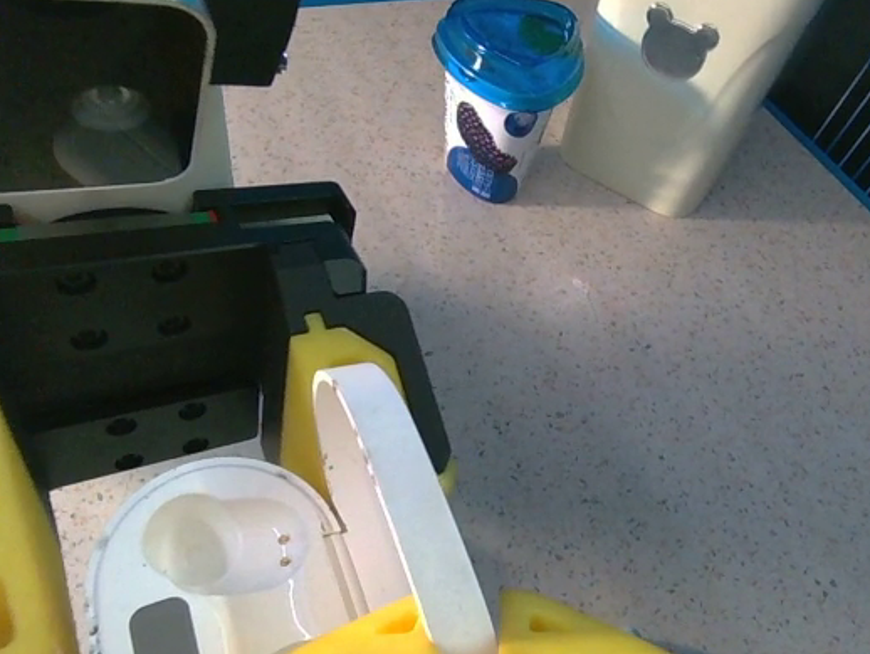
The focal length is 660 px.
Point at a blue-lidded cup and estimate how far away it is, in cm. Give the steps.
Position in the image: (508, 49)
Edge pixels: (447, 103), (573, 89)
Apparent size = √((573 − 447)² + (103 − 89)²) = 127 px
Real size ≈ 8.2 cm
Depth = focal length × real size / apparent size = 660 × 8.2 / 127 = 42.6 cm
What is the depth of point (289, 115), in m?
0.502
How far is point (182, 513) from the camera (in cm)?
10.2
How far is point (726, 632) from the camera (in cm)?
32.6
